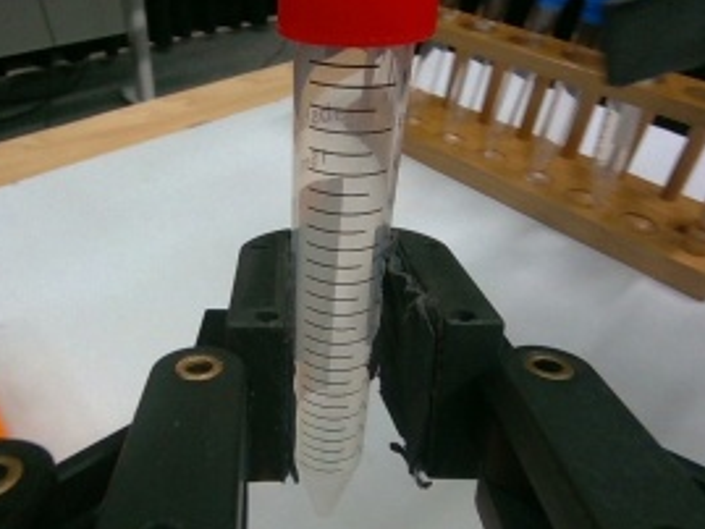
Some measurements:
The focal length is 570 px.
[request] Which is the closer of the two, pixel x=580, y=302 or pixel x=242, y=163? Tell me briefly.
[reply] Pixel x=580, y=302, I think.
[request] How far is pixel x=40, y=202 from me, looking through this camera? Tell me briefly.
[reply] It's 11.8 inches away.
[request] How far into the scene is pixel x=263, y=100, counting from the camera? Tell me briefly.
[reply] 18.8 inches.
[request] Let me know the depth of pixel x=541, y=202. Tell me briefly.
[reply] Maybe 13.1 inches.
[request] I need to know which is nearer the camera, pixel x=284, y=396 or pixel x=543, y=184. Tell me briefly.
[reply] Should be pixel x=284, y=396.
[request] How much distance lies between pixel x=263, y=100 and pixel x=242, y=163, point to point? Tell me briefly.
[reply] I get 5.6 inches.
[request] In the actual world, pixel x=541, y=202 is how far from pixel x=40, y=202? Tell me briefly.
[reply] ~11.1 inches
